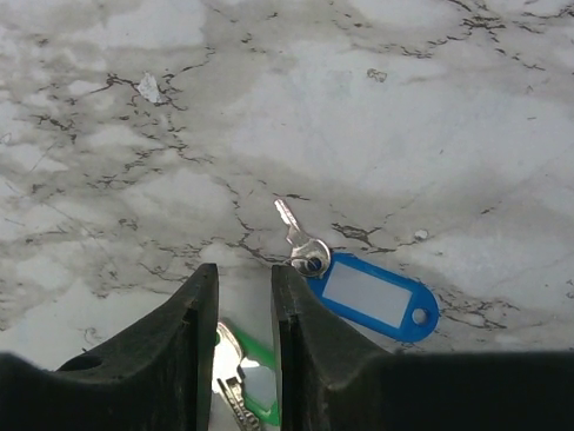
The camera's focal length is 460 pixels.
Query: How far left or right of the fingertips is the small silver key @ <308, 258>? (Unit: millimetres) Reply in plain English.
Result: The horizontal offset in the image from the tool tip to the small silver key @ <308, 258> is 23 mm right.
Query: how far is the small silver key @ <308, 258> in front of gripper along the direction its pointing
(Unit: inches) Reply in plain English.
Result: The approach-axis offset between the TCP and the small silver key @ <308, 258> is 0.7 in.
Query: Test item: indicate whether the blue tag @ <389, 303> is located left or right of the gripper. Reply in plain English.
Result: To reach the blue tag @ <389, 303>, the hand has to go right.
